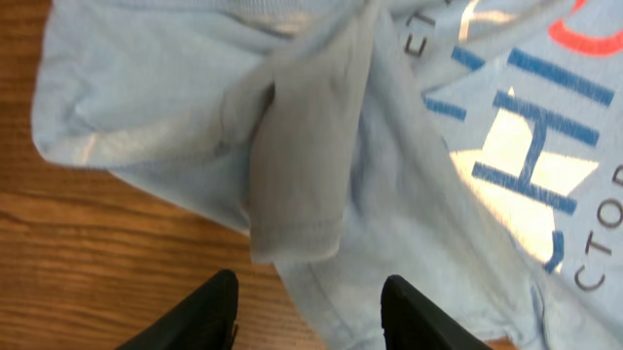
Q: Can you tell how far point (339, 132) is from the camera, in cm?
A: Looks like 12.2 cm.
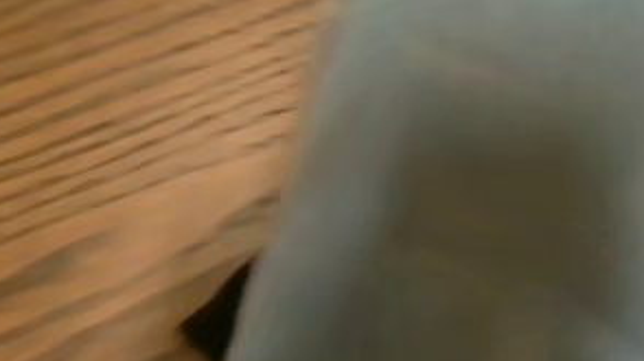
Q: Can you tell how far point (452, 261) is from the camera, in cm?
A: Looks like 10.3 cm.
